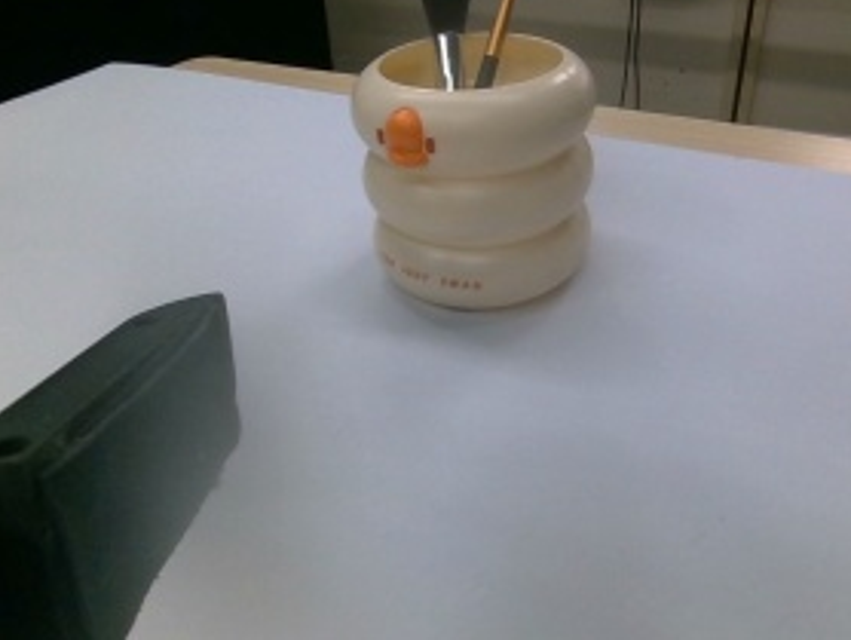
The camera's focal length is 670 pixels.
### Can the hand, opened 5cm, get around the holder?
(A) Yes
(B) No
B

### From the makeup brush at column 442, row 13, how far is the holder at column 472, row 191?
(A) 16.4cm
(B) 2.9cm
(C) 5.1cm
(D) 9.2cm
D

